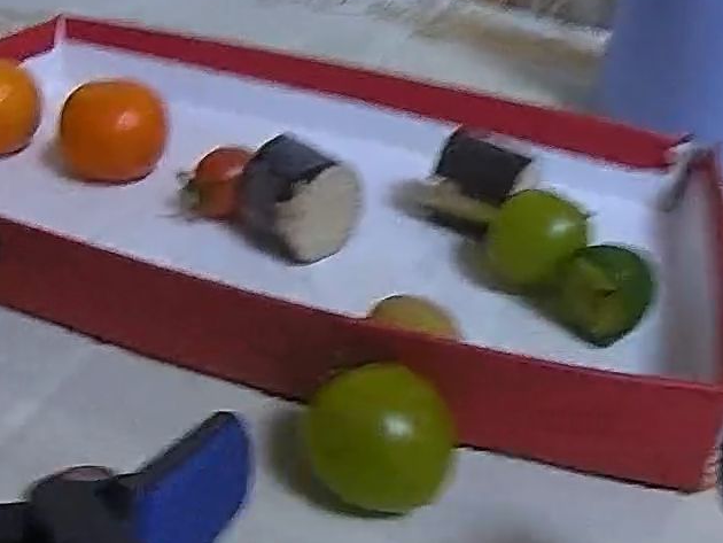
the green round fruit @ x=376, y=426 real width: 34 mm
lens-to-red-rimmed white tray @ x=115, y=265 distance: 209 mm
